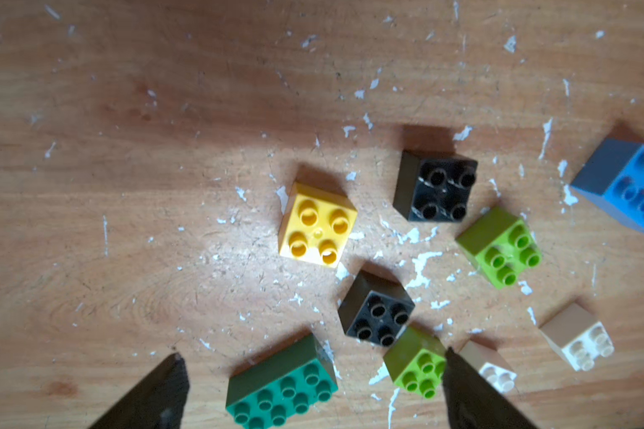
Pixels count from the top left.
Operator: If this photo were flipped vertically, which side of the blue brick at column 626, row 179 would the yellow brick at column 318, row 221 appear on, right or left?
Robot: Left.
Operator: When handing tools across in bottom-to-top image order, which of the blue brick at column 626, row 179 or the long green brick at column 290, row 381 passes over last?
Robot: The blue brick.
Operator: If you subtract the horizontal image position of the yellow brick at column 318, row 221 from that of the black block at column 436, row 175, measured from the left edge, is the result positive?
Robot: Yes.
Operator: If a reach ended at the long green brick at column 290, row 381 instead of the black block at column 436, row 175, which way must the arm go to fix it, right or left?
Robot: Right.
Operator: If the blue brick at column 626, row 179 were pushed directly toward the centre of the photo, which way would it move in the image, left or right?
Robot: Left.
